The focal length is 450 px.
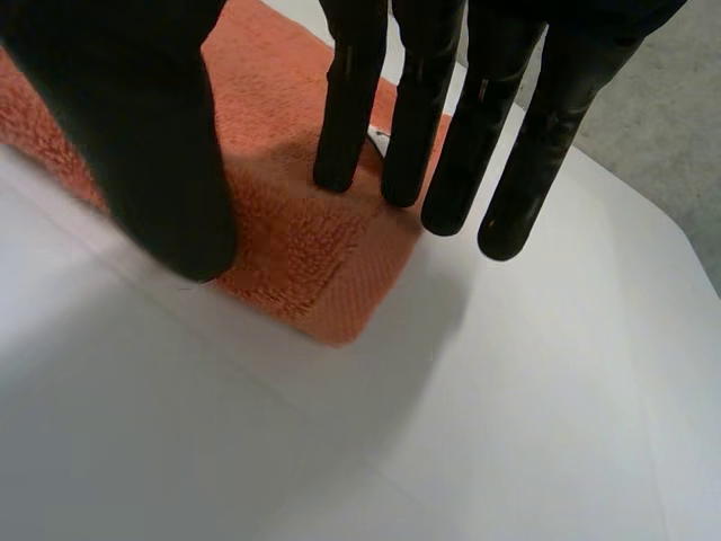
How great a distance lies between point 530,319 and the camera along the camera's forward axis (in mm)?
195

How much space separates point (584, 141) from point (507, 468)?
20.37 inches

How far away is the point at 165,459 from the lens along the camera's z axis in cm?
9.2

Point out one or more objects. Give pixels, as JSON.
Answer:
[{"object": "cloth", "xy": [305, 247]}]

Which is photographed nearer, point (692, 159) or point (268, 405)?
point (268, 405)

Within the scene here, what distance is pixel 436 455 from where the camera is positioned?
12.3 centimetres

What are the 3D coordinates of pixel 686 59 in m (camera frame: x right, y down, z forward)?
(0.353, -0.222, 0.470)

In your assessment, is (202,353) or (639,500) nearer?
(202,353)

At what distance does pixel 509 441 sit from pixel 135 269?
122mm

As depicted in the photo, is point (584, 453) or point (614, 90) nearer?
point (584, 453)

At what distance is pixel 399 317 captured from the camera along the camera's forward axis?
0.501 ft

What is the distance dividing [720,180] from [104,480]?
25.43 inches

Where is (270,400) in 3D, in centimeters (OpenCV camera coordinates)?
(-2.1, 3.4, 11.1)

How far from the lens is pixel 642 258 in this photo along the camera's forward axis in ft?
1.13

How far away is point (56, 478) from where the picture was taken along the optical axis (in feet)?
0.27

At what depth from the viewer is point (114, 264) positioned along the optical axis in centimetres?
11.3

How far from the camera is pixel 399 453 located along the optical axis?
11.8 centimetres

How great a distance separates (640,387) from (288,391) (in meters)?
0.17
